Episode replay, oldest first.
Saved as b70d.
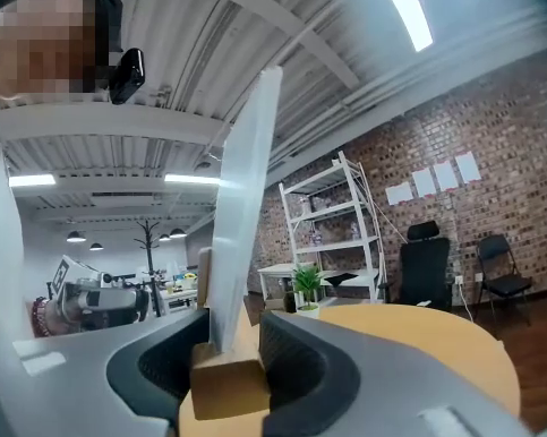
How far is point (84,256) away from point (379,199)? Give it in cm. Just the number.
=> 762
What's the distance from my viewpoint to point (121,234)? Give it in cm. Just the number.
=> 427
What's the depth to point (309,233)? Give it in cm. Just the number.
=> 306
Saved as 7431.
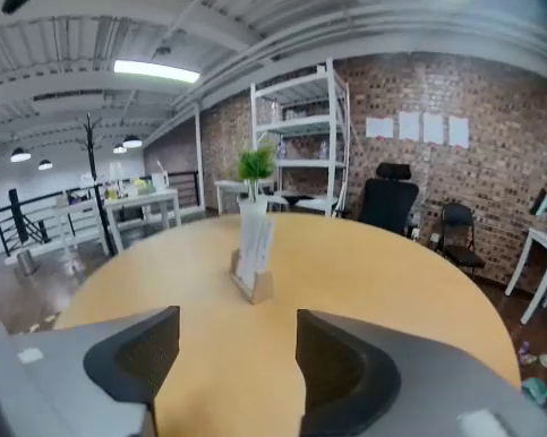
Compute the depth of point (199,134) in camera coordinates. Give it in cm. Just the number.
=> 371
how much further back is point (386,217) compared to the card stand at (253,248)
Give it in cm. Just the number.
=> 124
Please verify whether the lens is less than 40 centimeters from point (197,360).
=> yes
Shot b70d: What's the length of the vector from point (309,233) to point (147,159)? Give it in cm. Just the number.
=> 329
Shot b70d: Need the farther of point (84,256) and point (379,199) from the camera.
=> point (84,256)
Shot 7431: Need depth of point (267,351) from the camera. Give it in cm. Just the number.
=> 21
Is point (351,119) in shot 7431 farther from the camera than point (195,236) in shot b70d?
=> no
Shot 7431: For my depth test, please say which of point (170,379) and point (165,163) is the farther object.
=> point (165,163)
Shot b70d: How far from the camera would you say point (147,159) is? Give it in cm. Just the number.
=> 255
